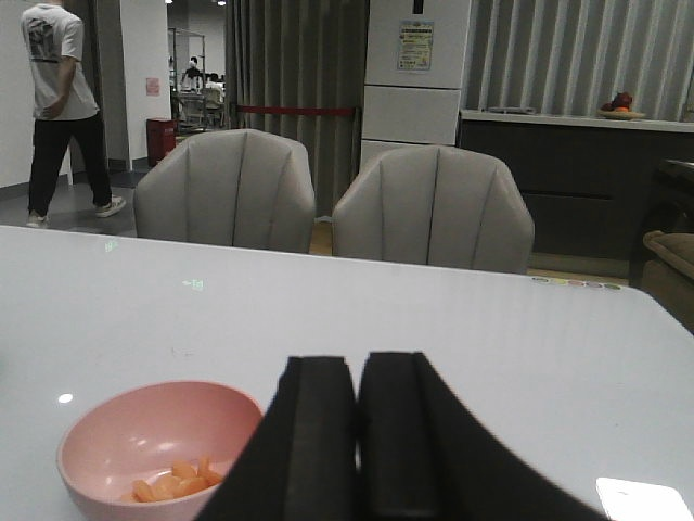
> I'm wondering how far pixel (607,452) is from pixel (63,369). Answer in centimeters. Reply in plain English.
They're about 52.0 cm apart.
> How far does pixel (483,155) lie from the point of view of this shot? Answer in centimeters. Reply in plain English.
About 131.1 cm.
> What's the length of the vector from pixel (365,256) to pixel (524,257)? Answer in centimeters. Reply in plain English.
approx 36.2 cm
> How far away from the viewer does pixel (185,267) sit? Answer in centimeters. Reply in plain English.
I'd estimate 84.9 cm.
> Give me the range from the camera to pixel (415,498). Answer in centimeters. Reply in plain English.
I'd estimate 7.7 cm.
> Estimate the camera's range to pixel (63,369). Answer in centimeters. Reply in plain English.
It's roughly 54.5 cm from the lens.
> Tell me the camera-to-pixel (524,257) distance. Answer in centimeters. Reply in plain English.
It's about 117.6 cm away.
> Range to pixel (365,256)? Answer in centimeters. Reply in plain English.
129.1 cm.
